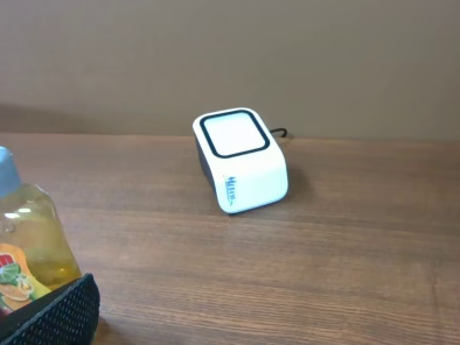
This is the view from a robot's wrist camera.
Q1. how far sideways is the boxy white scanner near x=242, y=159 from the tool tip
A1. Left: 47 millimetres.

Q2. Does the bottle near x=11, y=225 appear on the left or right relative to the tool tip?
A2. Left.

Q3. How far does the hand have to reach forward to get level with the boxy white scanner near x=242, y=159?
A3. 329 millimetres.

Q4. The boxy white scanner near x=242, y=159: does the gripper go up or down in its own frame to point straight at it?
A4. Down.

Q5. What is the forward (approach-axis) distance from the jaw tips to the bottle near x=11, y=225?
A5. 129 millimetres.

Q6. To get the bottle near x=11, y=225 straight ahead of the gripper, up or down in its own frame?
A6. Down.

